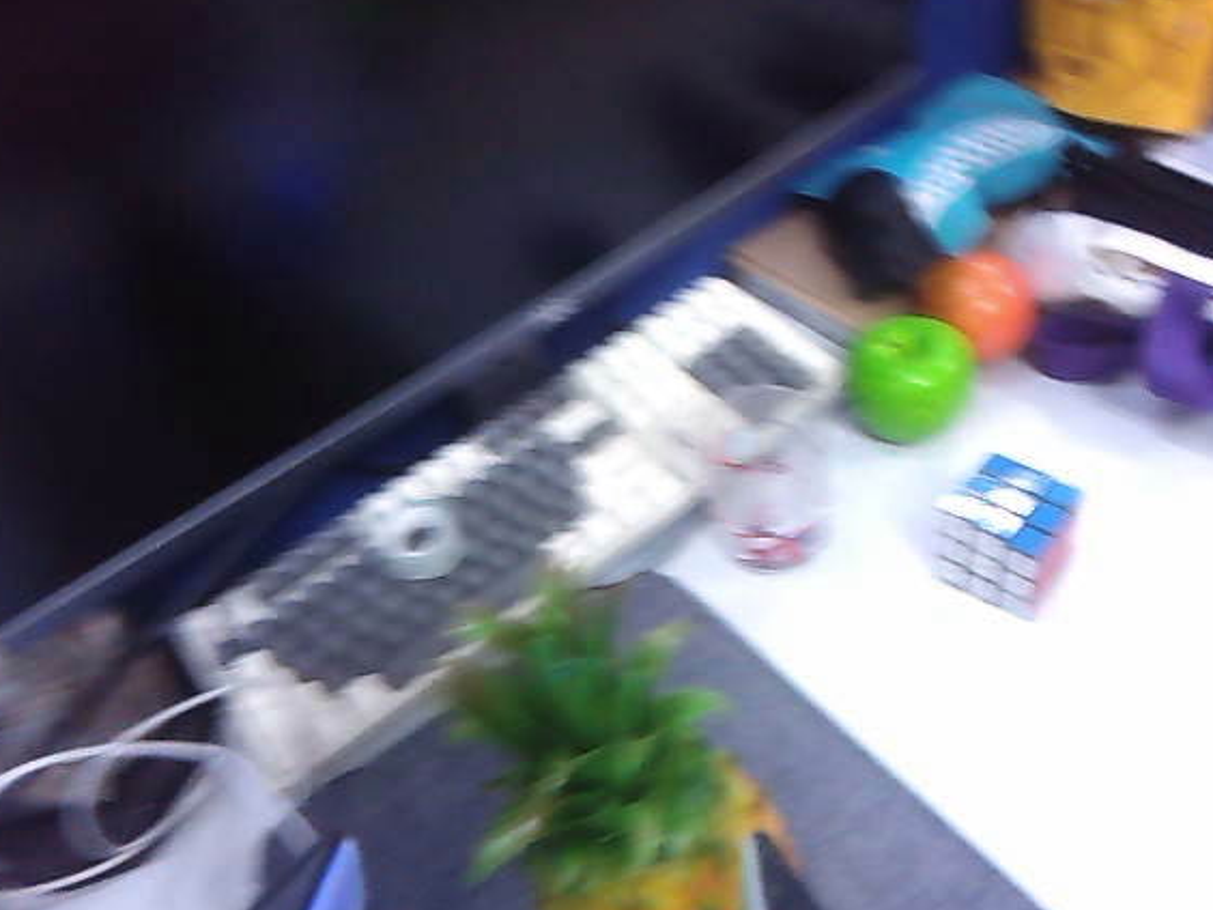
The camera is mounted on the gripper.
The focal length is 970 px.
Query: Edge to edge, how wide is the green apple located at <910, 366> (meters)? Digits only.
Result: 0.078
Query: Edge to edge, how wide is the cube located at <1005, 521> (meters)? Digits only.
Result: 0.075
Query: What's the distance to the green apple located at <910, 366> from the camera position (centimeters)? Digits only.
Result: 61.9
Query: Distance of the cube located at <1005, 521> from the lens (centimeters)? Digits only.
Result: 53.0
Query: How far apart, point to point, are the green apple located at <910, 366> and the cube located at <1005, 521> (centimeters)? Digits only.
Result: 13.1
